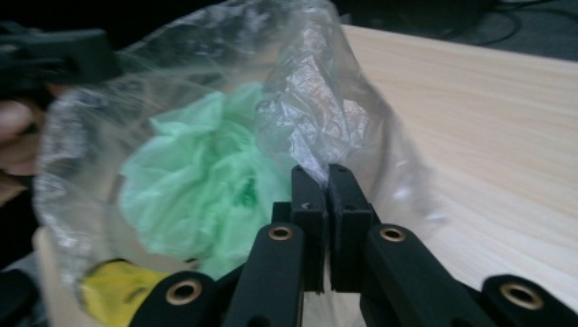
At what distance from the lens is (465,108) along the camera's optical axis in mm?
342

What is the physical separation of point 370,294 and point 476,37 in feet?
5.975

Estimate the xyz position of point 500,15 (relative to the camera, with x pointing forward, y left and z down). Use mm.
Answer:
(1538, -1118, -780)

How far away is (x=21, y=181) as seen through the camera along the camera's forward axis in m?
0.201

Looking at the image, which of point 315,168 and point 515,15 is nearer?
point 315,168

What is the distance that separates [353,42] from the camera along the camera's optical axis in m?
0.499

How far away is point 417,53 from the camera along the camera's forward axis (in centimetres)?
43.2

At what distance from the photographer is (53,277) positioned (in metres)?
0.359

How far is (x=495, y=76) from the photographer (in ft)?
1.175

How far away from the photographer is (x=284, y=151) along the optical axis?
131 mm

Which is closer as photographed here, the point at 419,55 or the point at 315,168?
the point at 315,168

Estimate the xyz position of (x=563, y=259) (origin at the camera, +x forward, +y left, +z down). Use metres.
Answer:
(0.223, -0.209, 0.072)

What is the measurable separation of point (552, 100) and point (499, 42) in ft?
4.634

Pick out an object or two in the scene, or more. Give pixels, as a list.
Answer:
- film (321,101)

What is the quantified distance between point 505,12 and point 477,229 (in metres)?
1.825

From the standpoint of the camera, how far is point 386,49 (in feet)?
1.505

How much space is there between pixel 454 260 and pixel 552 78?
0.839ft

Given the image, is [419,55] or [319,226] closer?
[319,226]
